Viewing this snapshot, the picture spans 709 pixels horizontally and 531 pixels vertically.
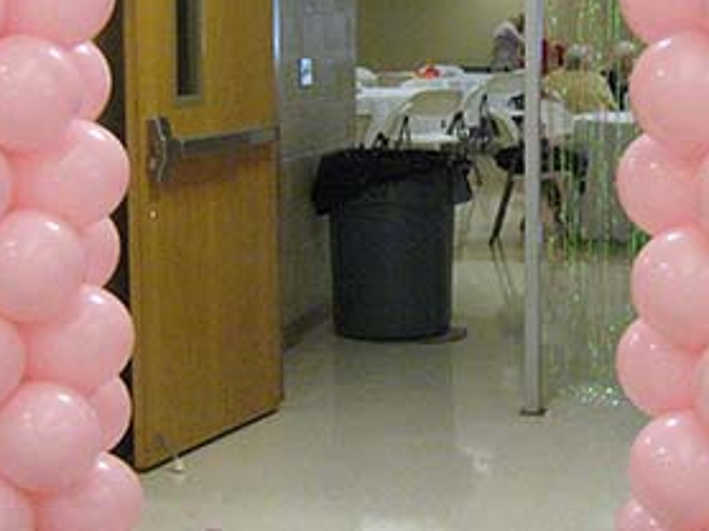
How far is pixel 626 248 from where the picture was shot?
595 cm

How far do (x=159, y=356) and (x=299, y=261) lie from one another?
2.06m

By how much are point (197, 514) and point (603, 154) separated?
1975mm

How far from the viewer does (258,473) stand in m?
5.19

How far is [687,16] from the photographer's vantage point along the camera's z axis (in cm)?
320

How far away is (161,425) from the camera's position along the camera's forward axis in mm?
5239

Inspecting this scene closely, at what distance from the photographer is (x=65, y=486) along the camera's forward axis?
3533 mm

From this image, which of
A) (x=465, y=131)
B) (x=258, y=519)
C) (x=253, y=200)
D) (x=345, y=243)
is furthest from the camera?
(x=465, y=131)

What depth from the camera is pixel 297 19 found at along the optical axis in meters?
6.97

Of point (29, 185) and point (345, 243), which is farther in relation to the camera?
point (345, 243)

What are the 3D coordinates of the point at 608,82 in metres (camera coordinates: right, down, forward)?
(0.87, -0.62, 5.78)

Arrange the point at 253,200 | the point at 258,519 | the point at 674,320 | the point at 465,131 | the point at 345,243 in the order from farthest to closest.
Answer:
the point at 465,131
the point at 345,243
the point at 253,200
the point at 258,519
the point at 674,320

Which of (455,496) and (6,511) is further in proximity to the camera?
(455,496)

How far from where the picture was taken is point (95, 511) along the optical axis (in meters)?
3.61

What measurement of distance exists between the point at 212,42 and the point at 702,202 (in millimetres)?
2627

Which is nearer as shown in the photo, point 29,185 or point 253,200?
point 29,185

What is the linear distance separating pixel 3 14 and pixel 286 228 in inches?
140

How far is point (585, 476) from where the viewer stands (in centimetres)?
514

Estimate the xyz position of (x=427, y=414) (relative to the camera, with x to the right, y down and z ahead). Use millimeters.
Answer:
(252, 514, 5922)

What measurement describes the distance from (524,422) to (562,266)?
0.57m

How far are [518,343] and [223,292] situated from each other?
185 centimetres

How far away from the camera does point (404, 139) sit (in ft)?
32.2

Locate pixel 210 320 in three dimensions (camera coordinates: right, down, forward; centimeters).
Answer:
(-46, 17, 546)
